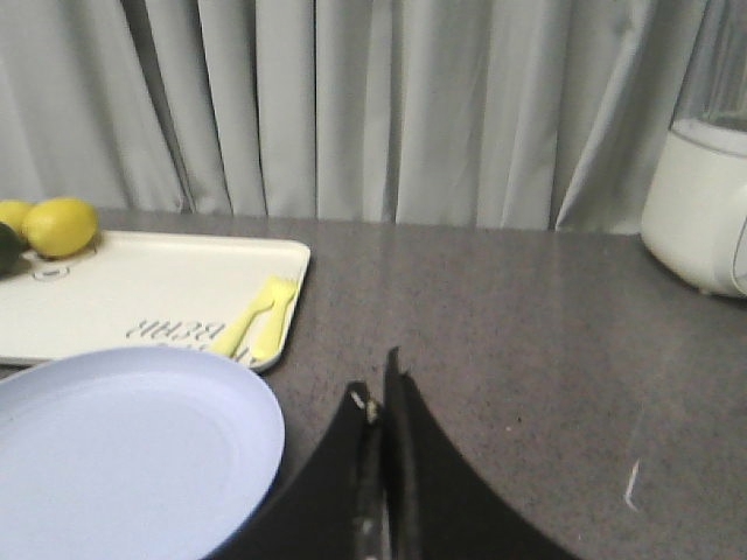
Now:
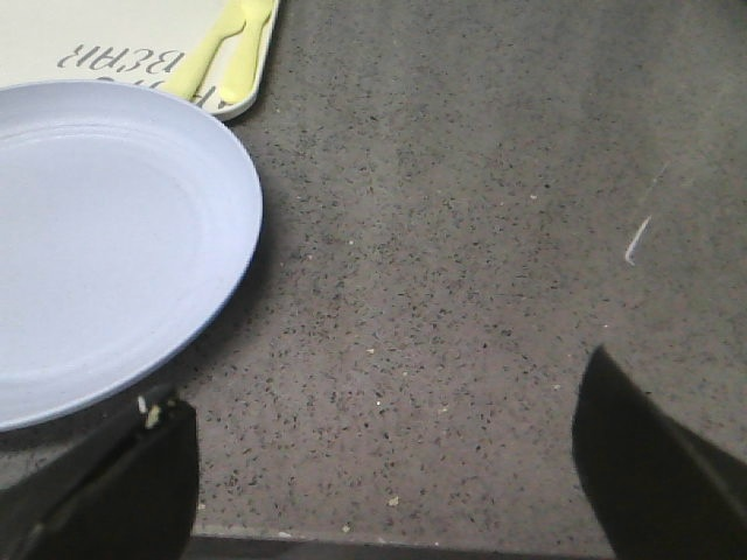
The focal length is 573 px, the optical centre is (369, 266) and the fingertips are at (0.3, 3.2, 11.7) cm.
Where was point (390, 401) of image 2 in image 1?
out of view
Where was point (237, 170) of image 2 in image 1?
[265, 410]
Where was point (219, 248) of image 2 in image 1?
[247, 473]
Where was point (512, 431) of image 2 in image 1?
out of view
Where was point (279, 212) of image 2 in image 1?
[296, 444]
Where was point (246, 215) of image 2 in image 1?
[271, 445]
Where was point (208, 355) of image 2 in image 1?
out of view
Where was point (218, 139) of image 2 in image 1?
[250, 386]
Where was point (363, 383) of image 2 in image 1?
out of view
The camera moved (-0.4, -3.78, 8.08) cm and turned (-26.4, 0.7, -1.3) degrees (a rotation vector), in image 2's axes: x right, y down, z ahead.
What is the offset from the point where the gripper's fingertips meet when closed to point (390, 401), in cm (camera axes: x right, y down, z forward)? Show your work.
Match in image 1: out of view, so can't triangulate
Depth by eye ≈ 27.1 cm
Right of the camera = (x - centre x) * depth / focal length = (390 - 369) * 27.1 / 573 = 1.0 cm
Down from the camera = (y - centre y) * depth / focal length = (401 - 266) * 27.1 / 573 = 6.4 cm
Offset = (right, down, depth) - fingertips = (1.0, 6.4, 27.1) - (0.3, 3.2, 11.7) = (0.7, 3.2, 15.4) cm
If I closed now, would that point be between the fingertips? no
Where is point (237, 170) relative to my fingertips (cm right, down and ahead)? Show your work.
Match in image 1: (265, 410)
Lens distortion: small, but there's too little parallax to triangulate reliably
Depth by eye ≈ 32.3 cm
Right of the camera = (x - centre x) * depth / focal length = (237 - 369) * 32.3 / 573 = -7.4 cm
Down from the camera = (y - centre y) * depth / focal length = (170 - 266) * 32.3 / 573 = -5.4 cm
Offset = (right, down, depth) - fingertips = (-7.4, -5.4, 32.3) - (0.3, 3.2, 11.7) = (-7.7, -8.6, 20.6) cm
If I closed now, would that point be between the fingertips? no
